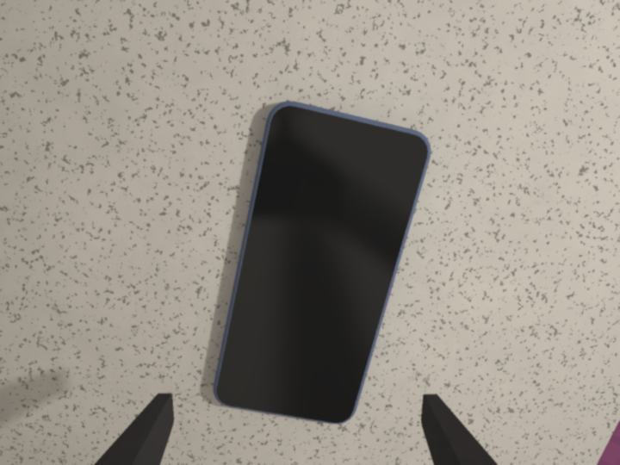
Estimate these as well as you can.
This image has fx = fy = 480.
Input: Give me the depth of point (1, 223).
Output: about 22.1 centimetres
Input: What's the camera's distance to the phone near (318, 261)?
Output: about 22.5 centimetres
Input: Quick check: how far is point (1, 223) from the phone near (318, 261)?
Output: about 14.7 centimetres
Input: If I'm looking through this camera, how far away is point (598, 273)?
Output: about 24.3 centimetres
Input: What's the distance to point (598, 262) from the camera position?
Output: about 24.1 centimetres
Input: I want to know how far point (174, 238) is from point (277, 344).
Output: about 7.1 centimetres
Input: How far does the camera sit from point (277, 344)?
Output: about 23.5 centimetres
